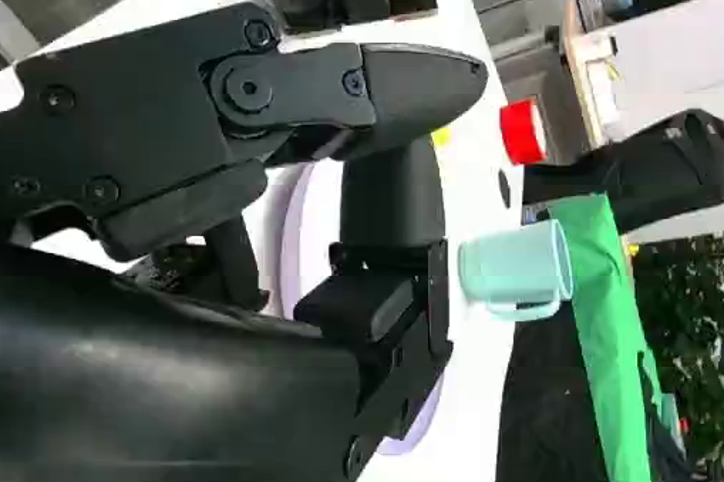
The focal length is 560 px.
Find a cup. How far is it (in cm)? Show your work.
Pixel: (515, 272)
Edges: (506, 232), (528, 320)
Size in pixels = sqrt((528 - 506)^2 + (320 - 232)^2) = 91 px
Physical size ≈ 9.0 cm
Distance from the camera = focal length * physical size / size in pixels = 560 * 9.0 / 91 = 55.4 cm
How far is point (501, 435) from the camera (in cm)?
91.1
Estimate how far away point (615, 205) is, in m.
1.401
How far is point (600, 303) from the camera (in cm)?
102.4
